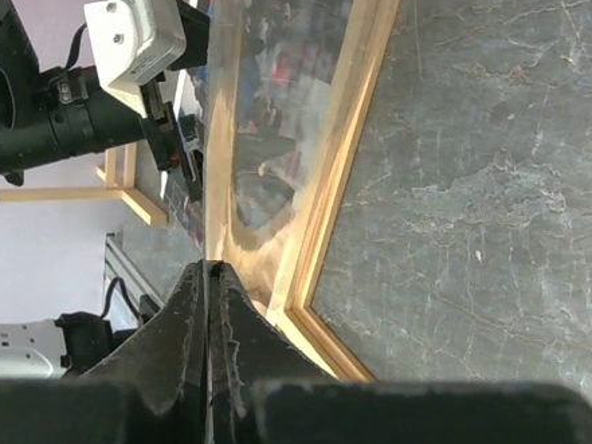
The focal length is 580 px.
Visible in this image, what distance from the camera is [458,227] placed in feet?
1.11

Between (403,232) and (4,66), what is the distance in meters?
0.26

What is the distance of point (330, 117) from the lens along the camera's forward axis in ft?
1.37

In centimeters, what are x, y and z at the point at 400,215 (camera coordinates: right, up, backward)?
(6.4, 0.4, -37.4)

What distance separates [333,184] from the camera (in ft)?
1.38

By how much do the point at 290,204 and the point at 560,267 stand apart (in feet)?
0.72

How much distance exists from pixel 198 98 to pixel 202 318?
53.3cm

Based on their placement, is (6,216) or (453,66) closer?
(453,66)

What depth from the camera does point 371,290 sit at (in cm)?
40.1

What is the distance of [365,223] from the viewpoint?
40.3 cm

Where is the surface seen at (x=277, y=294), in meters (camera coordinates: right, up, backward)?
(-0.017, -0.059, -0.476)

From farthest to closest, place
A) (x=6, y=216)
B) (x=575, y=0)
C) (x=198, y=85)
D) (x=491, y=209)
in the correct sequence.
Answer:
(x=6, y=216)
(x=198, y=85)
(x=491, y=209)
(x=575, y=0)

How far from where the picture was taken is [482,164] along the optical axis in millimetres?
323

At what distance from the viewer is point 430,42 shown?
0.35 meters

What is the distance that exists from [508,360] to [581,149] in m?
0.11

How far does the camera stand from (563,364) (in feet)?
0.96

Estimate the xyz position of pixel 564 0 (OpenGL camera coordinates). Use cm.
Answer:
(12.2, 10.2, -28.2)

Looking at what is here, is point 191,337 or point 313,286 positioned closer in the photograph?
point 191,337

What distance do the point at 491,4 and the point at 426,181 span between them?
102mm

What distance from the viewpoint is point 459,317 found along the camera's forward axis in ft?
1.12

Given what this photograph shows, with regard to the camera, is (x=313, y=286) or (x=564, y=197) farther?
(x=313, y=286)

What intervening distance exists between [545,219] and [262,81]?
27.9 cm

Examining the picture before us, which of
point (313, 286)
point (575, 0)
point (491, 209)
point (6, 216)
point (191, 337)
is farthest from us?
point (6, 216)
